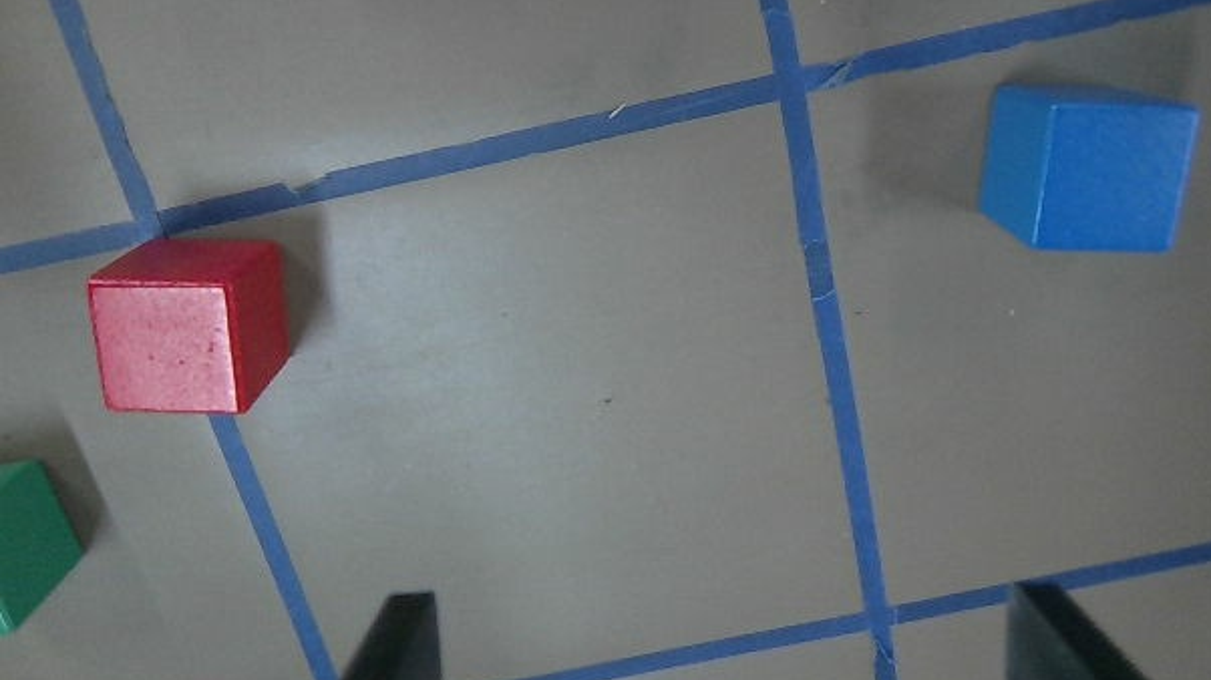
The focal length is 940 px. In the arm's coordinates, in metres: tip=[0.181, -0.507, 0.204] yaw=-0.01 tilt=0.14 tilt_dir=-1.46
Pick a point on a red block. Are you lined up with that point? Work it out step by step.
Red block: pixel (186, 312)
Spot straight below the gripper: (670, 289)
Offset right in the picture ≈ -0.163 m
Offset up in the picture ≈ 0.009 m (as if seen from straight overhead; perspective puts the point's pixel below the landing spot)
Picture right, in the arm's axes = (cos(yaw), sin(yaw)) = (cos(-0.01), sin(-0.01)) = (1.000, -0.010)
Picture up, in the arm's axes = (-sin(yaw), cos(yaw)) = (0.010, 1.000)
Move = offset right × picture right + offset up × picture up = -0.163 × (1.000, -0.010) + 0.009 × (0.010, 1.000) = (-0.163, 0.011) m
Goal = tip + move = (0.181, -0.507) + (-0.163, 0.011) = (0.018, -0.496) m
Length of the move = √((-0.163)² + 0.011²) = 0.163 m
Lined up (within 0.02 m)? 0.163 ≥ 0.02, so no
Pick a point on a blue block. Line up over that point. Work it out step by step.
Blue block: pixel (1089, 161)
Spot straight below the gripper: (670, 289)
Offset right in the picture ≈ 0.133 m
Offset up in the picture ≈ 0.053 m
Picture right, in the arm's axes = (cos(yaw), sin(yaw)) = (cos(-0.01), sin(-0.01)) = (1.000, -0.010)
Picture up, in the arm's axes = (-sin(yaw), cos(yaw)) = (0.010, 1.000)
Move = offset right × picture right + offset up × picture up = 0.133 × (1.000, -0.010) + 0.053 × (0.010, 1.000) = (0.134, 0.052) m
Goal = tip + move = (0.181, -0.507) + (0.134, 0.052) = (0.315, -0.455) m
Length of the move = √(0.134² + 0.052²) = 0.144 m
Already lined up (within 0.02 m)? 0.144 ≥ 0.02, so no
